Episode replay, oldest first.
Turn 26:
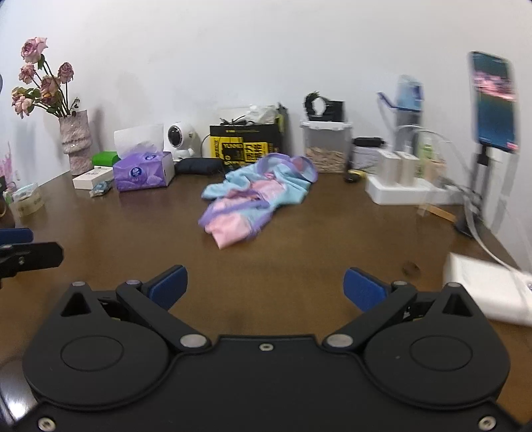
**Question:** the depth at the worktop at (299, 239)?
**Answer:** 34.5 cm.

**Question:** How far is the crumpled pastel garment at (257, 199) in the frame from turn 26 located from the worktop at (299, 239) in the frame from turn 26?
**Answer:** 11.5 cm.

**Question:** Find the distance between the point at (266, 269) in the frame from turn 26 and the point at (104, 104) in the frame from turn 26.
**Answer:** 92.5 cm.

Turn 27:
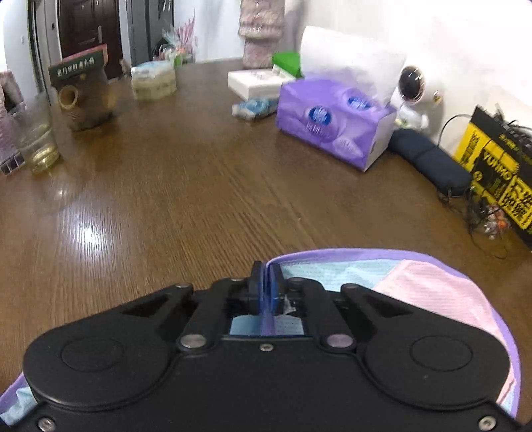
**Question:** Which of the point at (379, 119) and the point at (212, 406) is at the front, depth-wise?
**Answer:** The point at (212, 406).

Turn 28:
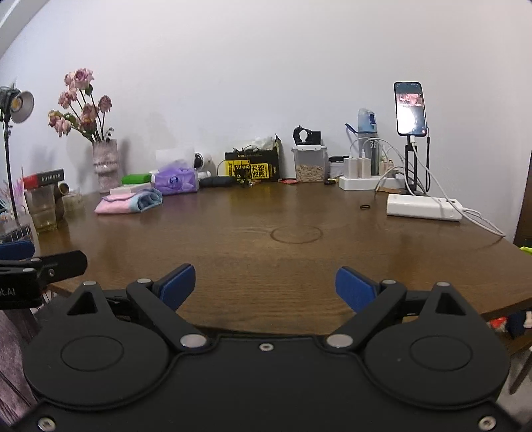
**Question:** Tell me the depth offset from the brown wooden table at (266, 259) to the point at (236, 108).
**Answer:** 62.3 cm.

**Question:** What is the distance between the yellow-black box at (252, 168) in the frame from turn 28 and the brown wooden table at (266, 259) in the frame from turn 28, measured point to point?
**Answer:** 62.5 cm.

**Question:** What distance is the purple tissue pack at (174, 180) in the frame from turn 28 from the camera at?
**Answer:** 75.7 cm.

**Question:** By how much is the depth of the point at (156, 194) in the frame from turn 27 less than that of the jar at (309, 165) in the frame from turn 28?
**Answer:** 59.2 cm.

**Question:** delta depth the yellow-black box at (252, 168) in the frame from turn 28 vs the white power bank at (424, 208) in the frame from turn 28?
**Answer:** 50.1 cm.

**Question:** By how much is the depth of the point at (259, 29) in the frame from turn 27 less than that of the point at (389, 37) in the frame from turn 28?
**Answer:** 17.3 cm.

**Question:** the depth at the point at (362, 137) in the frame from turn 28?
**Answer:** 82.5 cm.

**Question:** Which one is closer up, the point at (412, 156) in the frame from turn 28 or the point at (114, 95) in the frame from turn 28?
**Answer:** The point at (412, 156) in the frame from turn 28.

